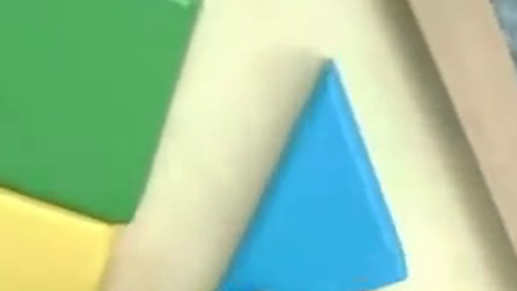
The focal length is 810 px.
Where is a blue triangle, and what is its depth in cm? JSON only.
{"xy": [319, 243], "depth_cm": 12.1}
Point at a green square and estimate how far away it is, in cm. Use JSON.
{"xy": [46, 47], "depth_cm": 10.9}
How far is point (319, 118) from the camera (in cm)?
11.5
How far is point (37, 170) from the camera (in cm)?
11.5
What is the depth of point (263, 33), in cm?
11.6
